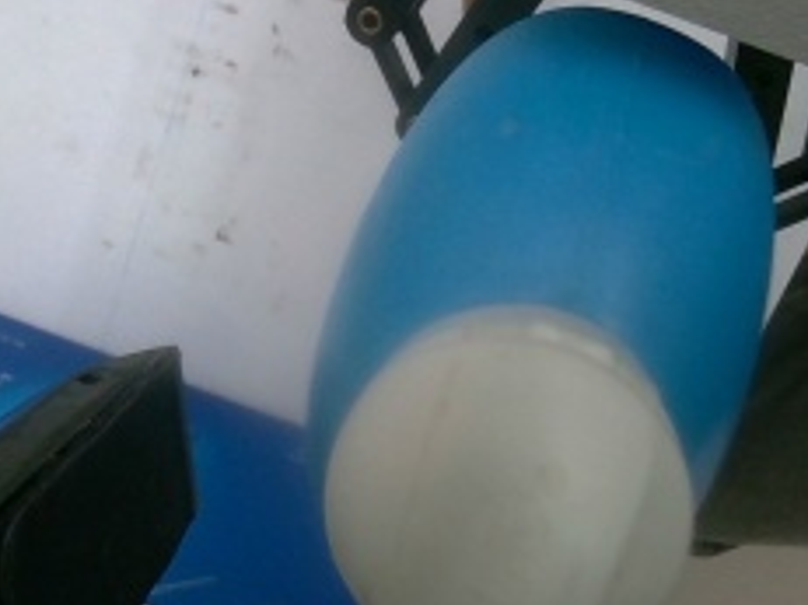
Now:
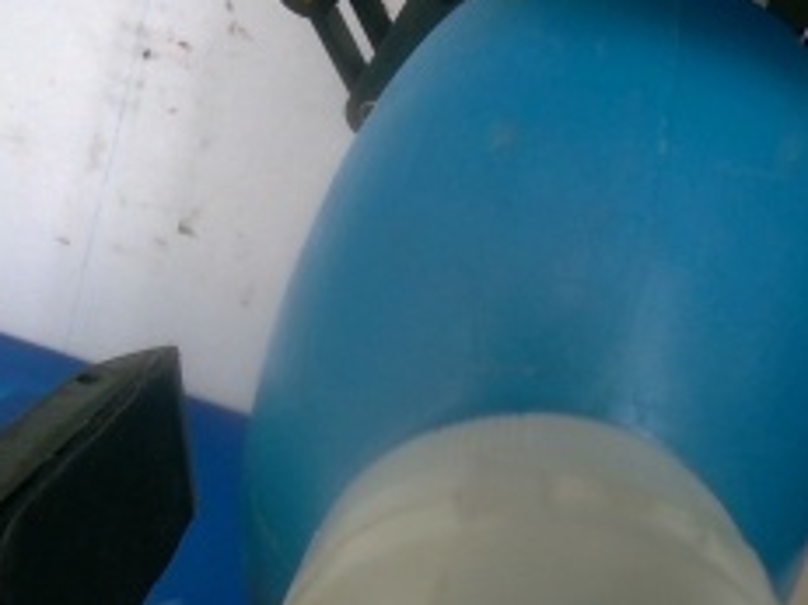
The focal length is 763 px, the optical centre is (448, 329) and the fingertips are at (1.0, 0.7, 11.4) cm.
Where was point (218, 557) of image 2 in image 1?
[248, 542]
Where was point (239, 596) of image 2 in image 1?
[265, 576]
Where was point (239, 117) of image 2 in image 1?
[279, 132]
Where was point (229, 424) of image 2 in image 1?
[265, 429]
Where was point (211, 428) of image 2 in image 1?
[240, 431]
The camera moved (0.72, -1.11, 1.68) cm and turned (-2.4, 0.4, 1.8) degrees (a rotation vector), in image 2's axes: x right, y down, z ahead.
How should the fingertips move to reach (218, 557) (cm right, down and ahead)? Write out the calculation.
Same point in image 1: (248, 542)
Lens distortion: small
Corrected for the turn = (248, 542) rotated by (2.4, -0.4, -1.8) degrees = (251, 514)
Disparity in y = 514 − 557 = -43 px
Pixels from centre = 514 − 329 = 185 px
Depth = (focal length × move down − pixels from centre × move ahead) ÷ disparity = (763 × (-1.11) − 185 × 1.68) ÷ (-43) = (-846.93 − 310.8) ÷ (-43) = -1157.73 ÷ (-43) = 26.9 cm
Right of the camera = (x − centre x) × depth ÷ focal length = (218 − 448) × 26.9 ÷ 763 = -8.1 cm
Down from the camera = (y − centre y) × depth ÷ focal length = (557 − 329) × 26.9 ÷ 763 = 8.0 cm
Offset = (right, down, depth) − fingertips = (-8.1, 8.0, 26.9) − (1.0, 0.7, 11.4) = (-9.1, 7.3, 15.5) cm
Is that point where the fingertips would close? no
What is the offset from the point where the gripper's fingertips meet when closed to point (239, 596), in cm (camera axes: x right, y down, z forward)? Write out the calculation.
Same point in image 1: (265, 576)
Lens distortion: small
Corrected for the turn = (265, 576) rotated by (2.4, -0.4, -1.8) degrees = (269, 547)
Disparity in y = 547 − 596 = -49 px
Pixels from centre = 547 − 329 = 218 px
Depth = (focal length × move down − pixels from centre × move ahead) ÷ disparity = (763 × (-1.11) − 218 × 1.68) ÷ (-49) = (-846.93 − 366.24) ÷ (-49) = -1213.17 ÷ (-49) = 24.8 cm
Right of the camera = (x − centre x) × depth ÷ focal length = (239 − 448) × 24.8 ÷ 763 = -6.8 cm
Down from the camera = (y − centre y) × depth ÷ focal length = (596 − 329) × 24.8 ÷ 763 = 8.7 cm
Offset = (right, down, depth) − fingertips = (-6.8, 8.7, 24.8) − (1.0, 0.7, 11.4) = (-7.8, 8.0, 13.4) cm
Is that point where the fingertips would close? no
